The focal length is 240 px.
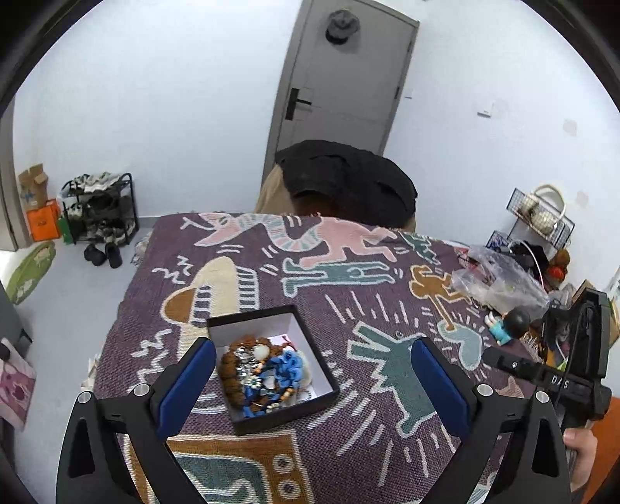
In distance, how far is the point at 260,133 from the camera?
1400 mm

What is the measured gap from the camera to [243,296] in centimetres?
33.9

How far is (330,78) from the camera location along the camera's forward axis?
4.001 ft

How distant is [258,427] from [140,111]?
1.830 metres

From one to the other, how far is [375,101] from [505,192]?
1162mm

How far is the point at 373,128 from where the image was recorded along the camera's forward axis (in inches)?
60.10

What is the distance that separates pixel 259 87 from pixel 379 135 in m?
0.958

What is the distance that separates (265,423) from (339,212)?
64.8 cm

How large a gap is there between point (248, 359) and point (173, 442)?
12.8cm

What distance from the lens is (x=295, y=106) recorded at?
4.310 ft

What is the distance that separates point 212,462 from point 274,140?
1.680 metres

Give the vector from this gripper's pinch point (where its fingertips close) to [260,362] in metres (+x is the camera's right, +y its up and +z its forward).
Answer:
(-0.051, -0.058, 0.092)

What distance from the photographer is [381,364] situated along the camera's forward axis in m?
0.296

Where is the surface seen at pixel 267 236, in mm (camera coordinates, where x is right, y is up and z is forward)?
(-90, 68, 477)

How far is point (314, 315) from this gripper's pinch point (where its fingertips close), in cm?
21.4

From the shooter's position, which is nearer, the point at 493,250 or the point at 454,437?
the point at 454,437

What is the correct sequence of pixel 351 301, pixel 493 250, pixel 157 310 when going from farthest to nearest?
pixel 493 250
pixel 351 301
pixel 157 310

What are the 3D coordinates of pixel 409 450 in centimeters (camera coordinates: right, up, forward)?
(11.2, -20.8, 20.0)

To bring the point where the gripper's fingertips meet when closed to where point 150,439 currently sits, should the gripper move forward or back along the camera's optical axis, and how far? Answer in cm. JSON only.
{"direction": "back", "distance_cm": 8.6}

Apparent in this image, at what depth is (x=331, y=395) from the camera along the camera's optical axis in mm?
196

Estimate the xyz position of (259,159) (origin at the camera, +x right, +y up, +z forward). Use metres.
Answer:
(-0.370, 0.770, 1.524)

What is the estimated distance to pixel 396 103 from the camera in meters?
1.398

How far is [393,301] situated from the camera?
0.402 metres

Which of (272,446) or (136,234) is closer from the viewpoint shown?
(272,446)

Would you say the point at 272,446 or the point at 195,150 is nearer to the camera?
the point at 272,446

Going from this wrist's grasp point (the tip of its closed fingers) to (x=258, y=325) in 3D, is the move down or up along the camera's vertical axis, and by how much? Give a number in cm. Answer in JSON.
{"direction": "down", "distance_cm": 3.0}

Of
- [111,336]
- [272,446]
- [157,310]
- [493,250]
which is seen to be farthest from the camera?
[493,250]
